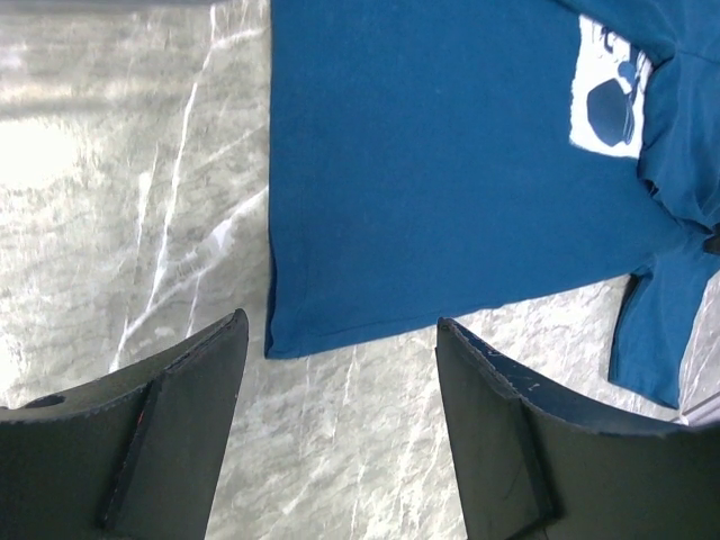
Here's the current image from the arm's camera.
Question: Are the gripper fingertips closer than 72 millimeters to the blue cloth at x=435, y=191? Yes or no?
Answer: No.

